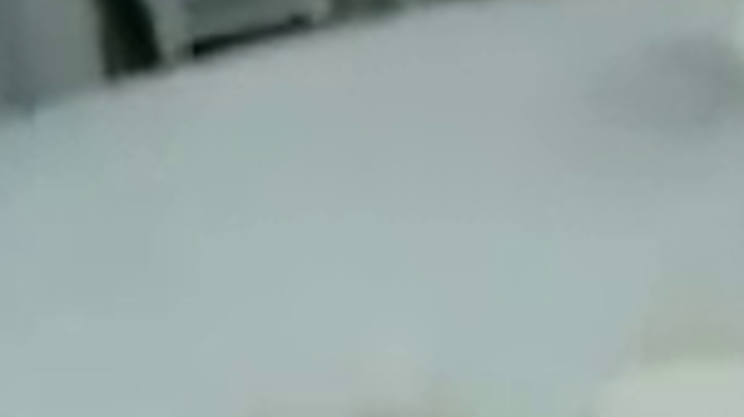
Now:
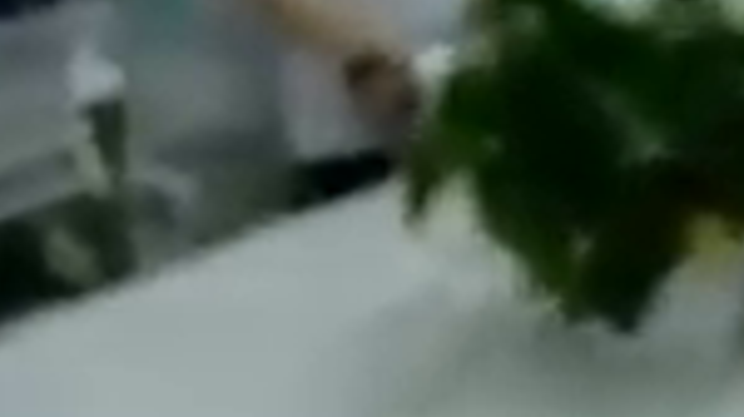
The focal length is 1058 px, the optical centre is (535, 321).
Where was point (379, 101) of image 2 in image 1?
out of view
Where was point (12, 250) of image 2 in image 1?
hidden
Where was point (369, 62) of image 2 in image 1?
out of view
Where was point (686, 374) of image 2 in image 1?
out of view
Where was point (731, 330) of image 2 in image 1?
out of view
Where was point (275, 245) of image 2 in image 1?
out of view
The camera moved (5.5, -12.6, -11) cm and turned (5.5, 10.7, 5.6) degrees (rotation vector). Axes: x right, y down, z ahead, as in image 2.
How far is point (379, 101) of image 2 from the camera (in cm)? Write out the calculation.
Match in image 1: out of view, so can't triangulate
Depth ≈ 143.5 cm
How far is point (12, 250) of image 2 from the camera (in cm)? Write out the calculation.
Match in image 1: hidden, so can't triangulate
Depth ≈ 260.1 cm
